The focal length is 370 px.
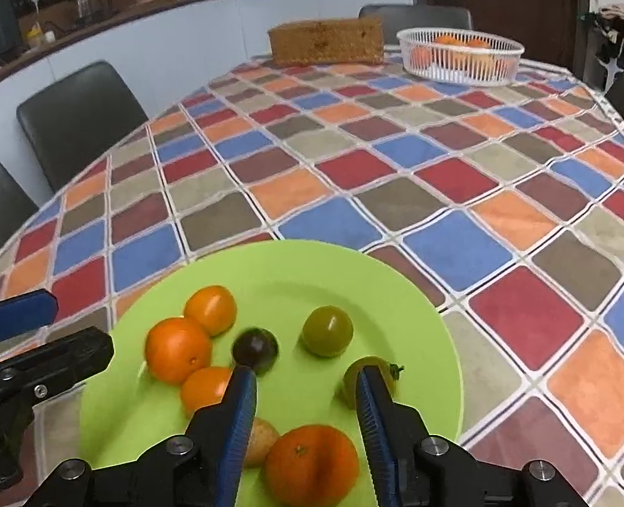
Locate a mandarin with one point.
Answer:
[311,466]

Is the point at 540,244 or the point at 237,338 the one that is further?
the point at 540,244

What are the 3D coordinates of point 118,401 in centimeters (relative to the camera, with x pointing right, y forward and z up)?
(-11.5, 18.6, -8.7)

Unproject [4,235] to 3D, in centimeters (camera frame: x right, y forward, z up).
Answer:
(-67.4, 60.5, 5.2)

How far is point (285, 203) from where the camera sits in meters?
0.339

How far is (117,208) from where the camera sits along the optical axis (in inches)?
15.31

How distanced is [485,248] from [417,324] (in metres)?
0.108

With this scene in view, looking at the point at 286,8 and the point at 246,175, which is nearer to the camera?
the point at 246,175

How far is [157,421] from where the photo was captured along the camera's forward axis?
0.184 metres

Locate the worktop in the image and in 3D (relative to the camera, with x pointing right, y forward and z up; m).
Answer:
(421, 175), at (0.108, 0.351, 0.078)

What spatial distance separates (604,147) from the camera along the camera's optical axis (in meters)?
0.389

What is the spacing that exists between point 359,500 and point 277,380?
8.4 cm

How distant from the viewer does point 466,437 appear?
16.2cm

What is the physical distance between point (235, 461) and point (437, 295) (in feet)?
0.632

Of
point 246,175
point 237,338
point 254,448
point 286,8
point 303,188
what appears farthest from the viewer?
point 286,8

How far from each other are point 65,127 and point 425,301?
102.1 cm

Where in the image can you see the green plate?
[427,343]

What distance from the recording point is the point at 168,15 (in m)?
1.169

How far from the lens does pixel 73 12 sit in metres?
1.082

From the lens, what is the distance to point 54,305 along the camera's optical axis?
151 mm
